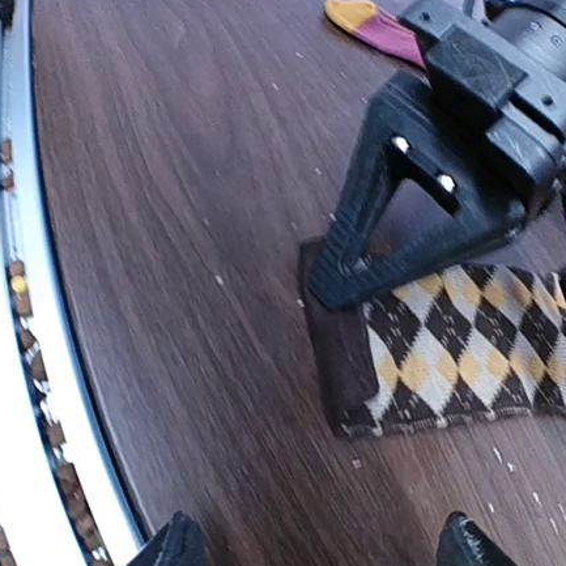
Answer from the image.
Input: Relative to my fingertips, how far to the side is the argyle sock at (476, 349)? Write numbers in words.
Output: right: seven centimetres
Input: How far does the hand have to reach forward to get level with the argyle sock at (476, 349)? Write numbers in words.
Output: ten centimetres
